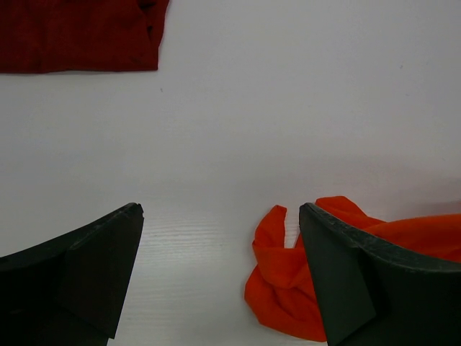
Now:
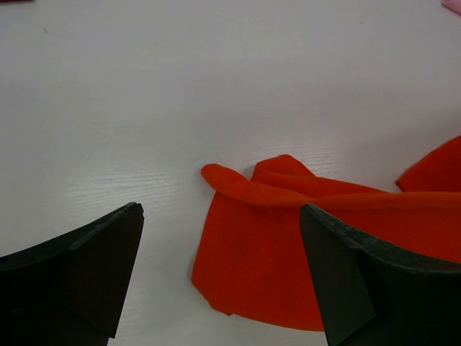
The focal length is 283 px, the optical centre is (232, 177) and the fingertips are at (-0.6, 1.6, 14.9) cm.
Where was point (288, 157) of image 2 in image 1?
[344, 198]
